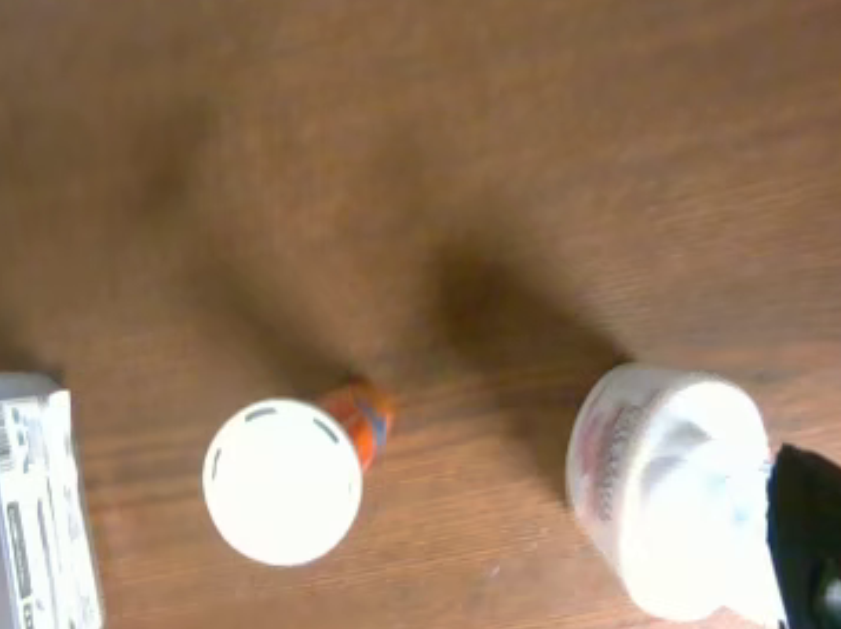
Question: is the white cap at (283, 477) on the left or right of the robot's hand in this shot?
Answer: left

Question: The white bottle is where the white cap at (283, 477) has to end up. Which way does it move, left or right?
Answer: right

